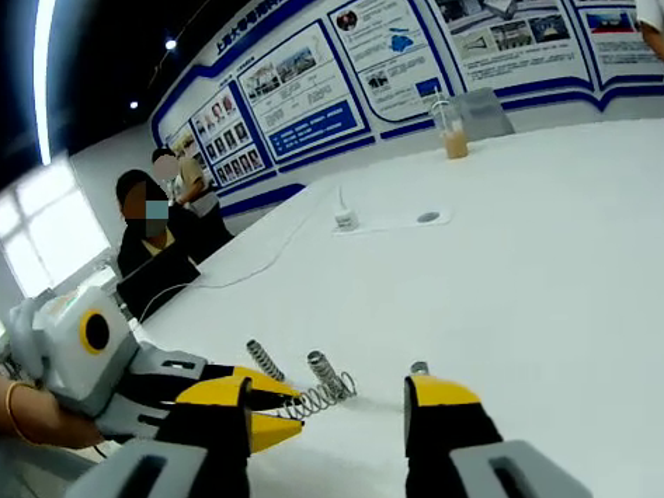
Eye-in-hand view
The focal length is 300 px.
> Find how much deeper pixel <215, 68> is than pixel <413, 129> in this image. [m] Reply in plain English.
The difference in camera distance, pixel <215, 68> minus pixel <413, 129>, is 0.56 m.
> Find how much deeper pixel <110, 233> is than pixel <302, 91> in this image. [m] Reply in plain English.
The difference in camera distance, pixel <110, 233> minus pixel <302, 91>, is 1.27 m.
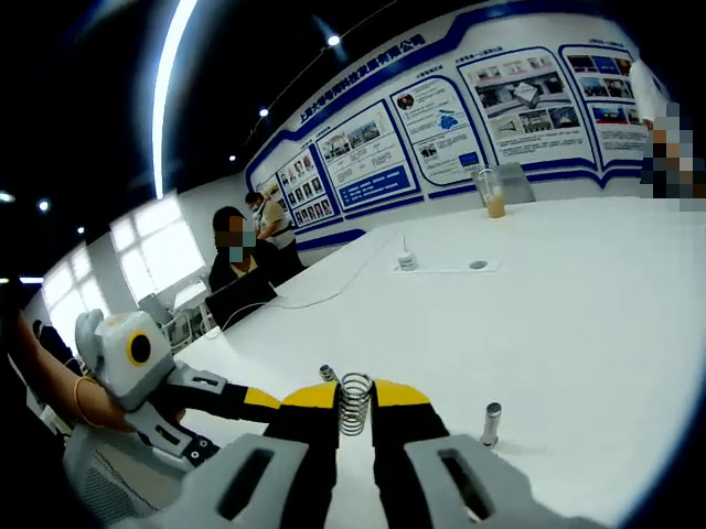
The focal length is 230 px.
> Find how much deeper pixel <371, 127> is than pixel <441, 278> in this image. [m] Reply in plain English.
The difference in camera distance, pixel <371, 127> minus pixel <441, 278>, is 1.71 m.
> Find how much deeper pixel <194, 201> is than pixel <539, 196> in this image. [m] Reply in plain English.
The difference in camera distance, pixel <194, 201> minus pixel <539, 196>, is 2.26 m.
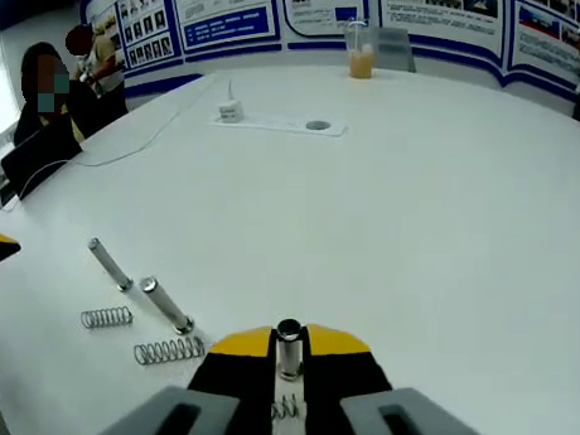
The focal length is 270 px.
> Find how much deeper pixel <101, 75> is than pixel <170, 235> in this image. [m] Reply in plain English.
The difference in camera distance, pixel <101, 75> minus pixel <170, 235>, is 1.34 m.
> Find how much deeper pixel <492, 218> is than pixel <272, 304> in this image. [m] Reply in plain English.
The difference in camera distance, pixel <492, 218> minus pixel <272, 304>, is 0.03 m.
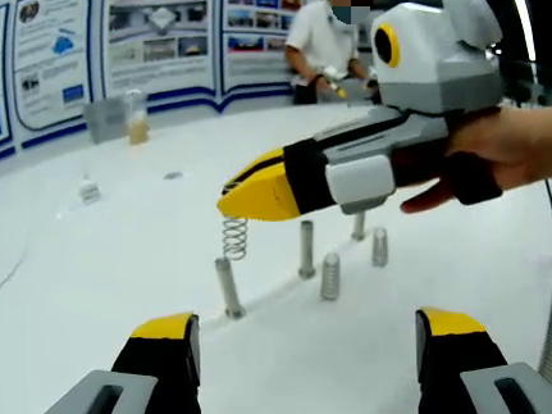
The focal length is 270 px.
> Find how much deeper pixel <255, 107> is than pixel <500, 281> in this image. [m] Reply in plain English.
The difference in camera distance, pixel <255, 107> minus pixel <500, 281>, is 2.29 m.
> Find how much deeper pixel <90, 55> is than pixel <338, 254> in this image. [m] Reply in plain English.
The difference in camera distance, pixel <90, 55> minus pixel <338, 254>, is 1.14 m.
